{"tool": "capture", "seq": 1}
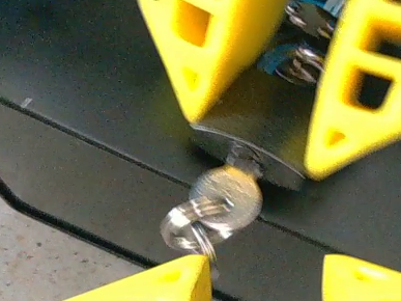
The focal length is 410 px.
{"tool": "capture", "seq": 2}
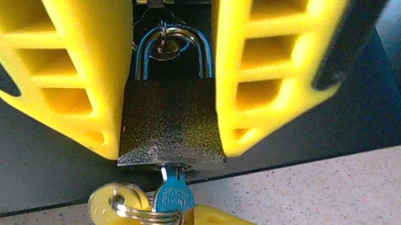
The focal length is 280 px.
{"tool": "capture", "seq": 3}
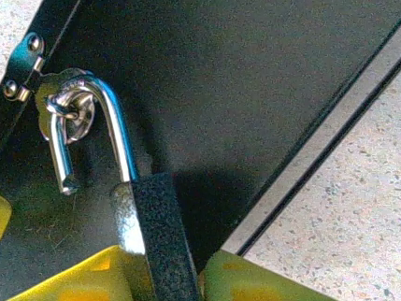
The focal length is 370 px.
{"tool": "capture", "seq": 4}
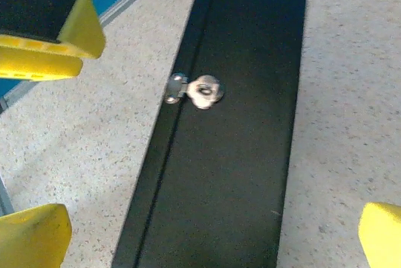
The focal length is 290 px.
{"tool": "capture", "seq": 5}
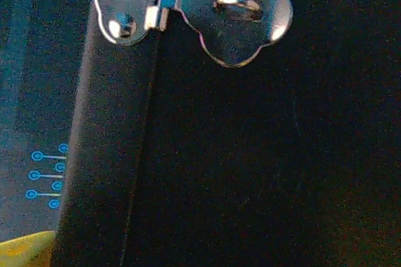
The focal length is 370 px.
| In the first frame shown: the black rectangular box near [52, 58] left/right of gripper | Left |
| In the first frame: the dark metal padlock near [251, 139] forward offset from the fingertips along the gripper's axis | 23 millimeters |
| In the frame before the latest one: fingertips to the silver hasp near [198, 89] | 106 millimeters |
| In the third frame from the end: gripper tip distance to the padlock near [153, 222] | 29 millimeters |
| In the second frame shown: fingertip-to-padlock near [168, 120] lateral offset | Left: 3 millimeters |
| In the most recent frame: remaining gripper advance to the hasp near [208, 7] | 7 millimeters |
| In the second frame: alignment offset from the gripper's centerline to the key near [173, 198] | Left: 1 millimeter and up: 14 millimeters |
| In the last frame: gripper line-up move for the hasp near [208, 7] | Left: 7 millimeters and up: 58 millimeters |
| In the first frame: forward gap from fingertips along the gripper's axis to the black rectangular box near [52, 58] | 48 millimeters |
